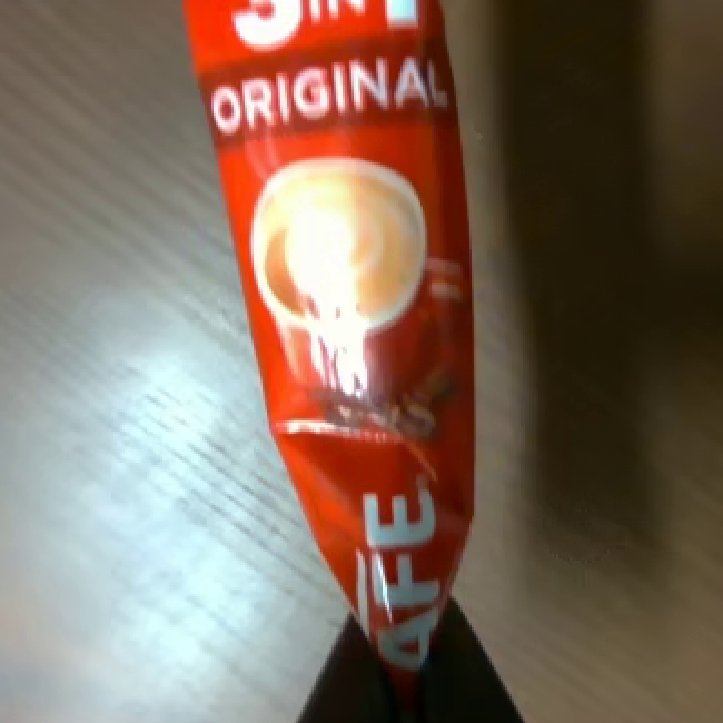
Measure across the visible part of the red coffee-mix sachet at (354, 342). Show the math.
Physical span ≈ 2.2 cm
Opposite edges: (259, 356), (471, 325)
Apparent span = √((471 − 259)² + (356 − 325)²) = 214 px
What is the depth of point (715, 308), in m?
0.13
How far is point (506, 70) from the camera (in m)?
0.12
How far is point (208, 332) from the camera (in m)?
0.14
